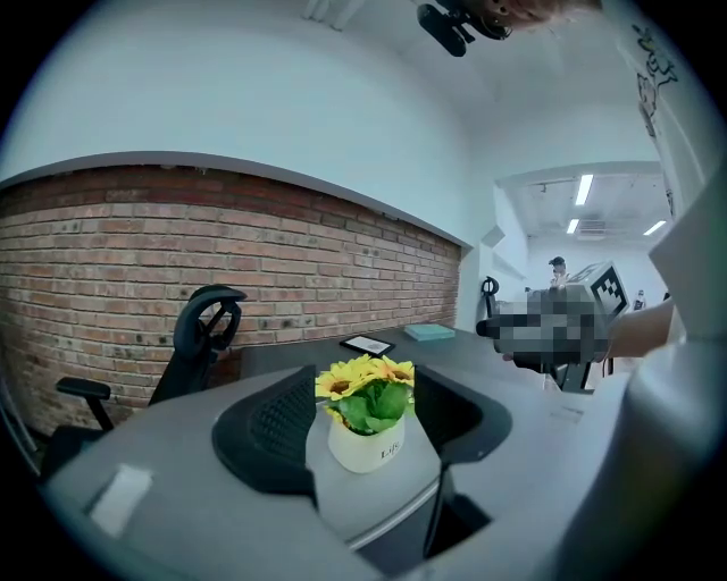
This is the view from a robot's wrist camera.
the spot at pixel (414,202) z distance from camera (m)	0.872
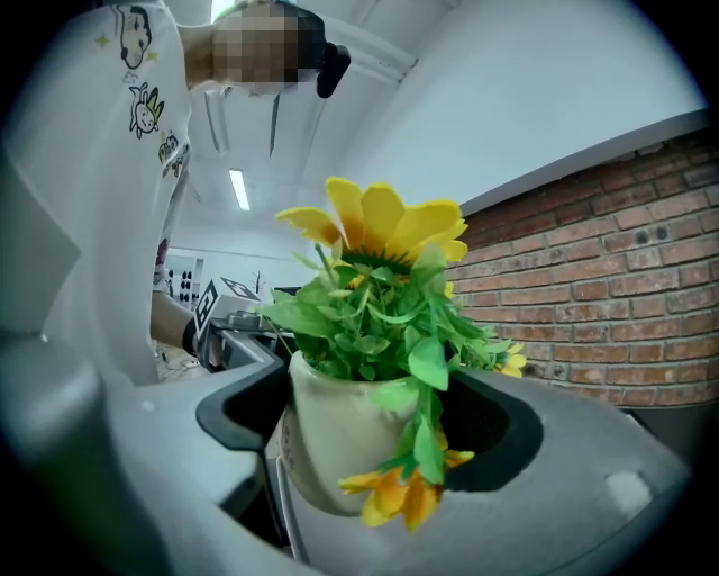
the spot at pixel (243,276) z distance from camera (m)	3.150
